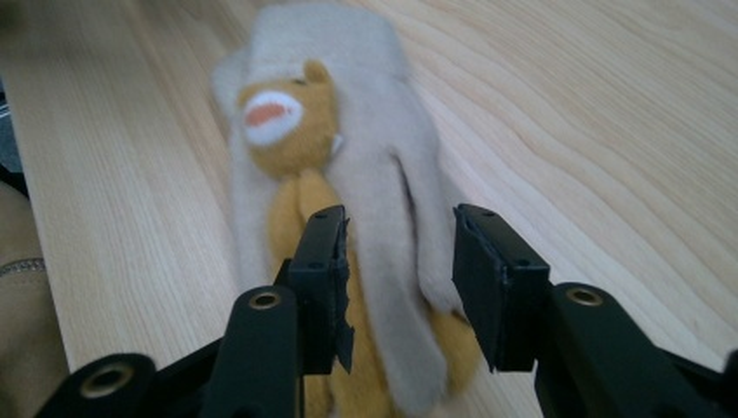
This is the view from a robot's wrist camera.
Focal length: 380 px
What's the depth to the spot at pixel column 483, row 94 in cm?
Answer:
20.4cm, roughly.
What distance separates the spot at pixel column 161, row 75 from the camera in cm?
Answer:
That's 22.5cm.
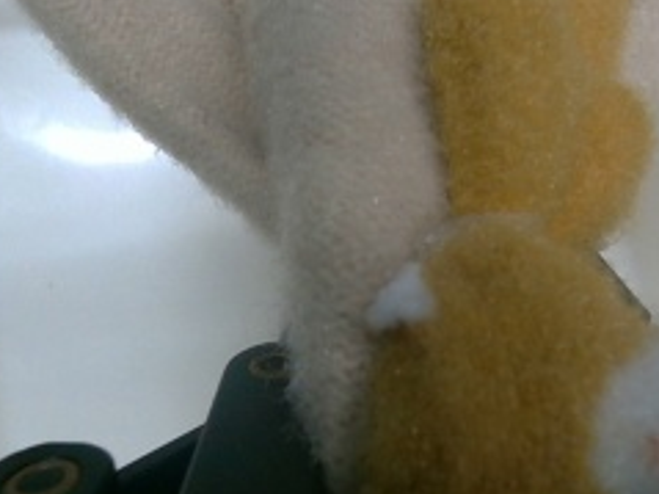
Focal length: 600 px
What's the depth to the spot at pixel column 64, row 288 in cm?
Answer:
19.5cm, roughly.
What distance separates the spot at pixel column 73, row 349 from the camera in cm?
Answer:
That's 19.3cm.
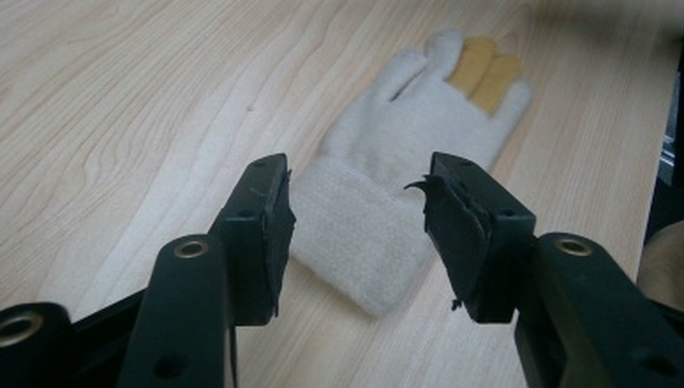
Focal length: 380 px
What's the depth to the spot at pixel column 346, row 11 in cm?
Answer:
27.5cm, roughly.
What distance separates the spot at pixel column 29, row 127 from the camera in cm?
Answer:
That's 20.0cm.
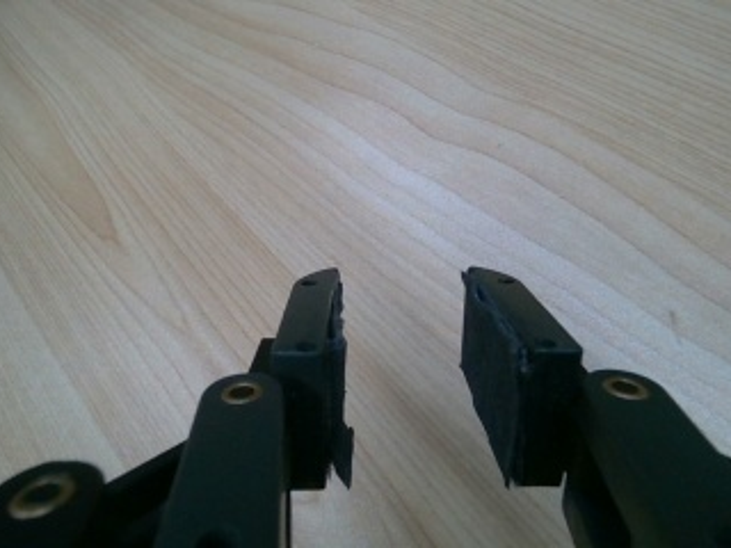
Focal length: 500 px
What's the depth to the spot at pixel column 611, row 44 in cm?
Answer:
18.3cm, roughly.
What distance separates the spot at pixel column 535, row 469 from the camera in cm?
Answer:
That's 7.6cm.
